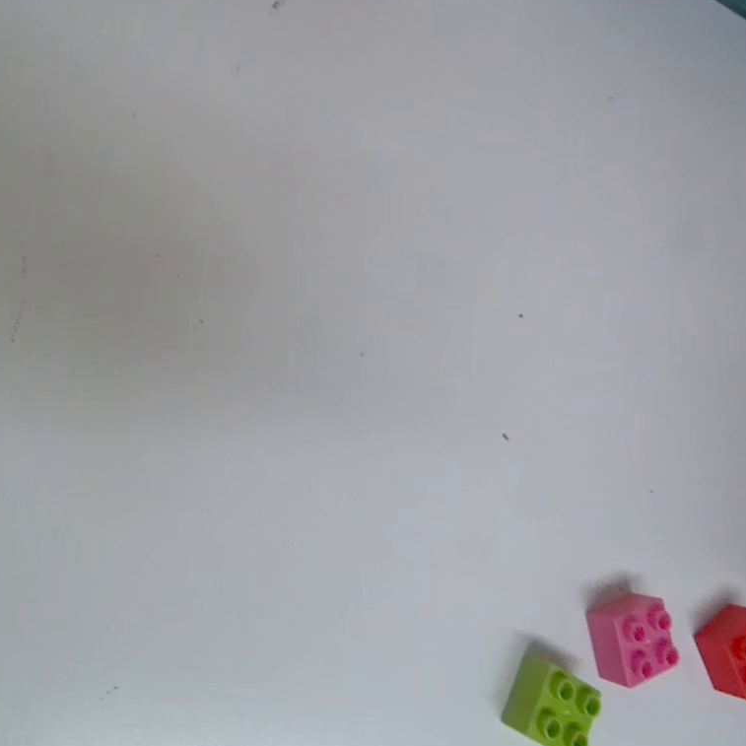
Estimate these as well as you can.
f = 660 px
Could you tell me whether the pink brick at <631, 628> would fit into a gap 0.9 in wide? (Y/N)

N

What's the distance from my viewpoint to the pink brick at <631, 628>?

303 mm

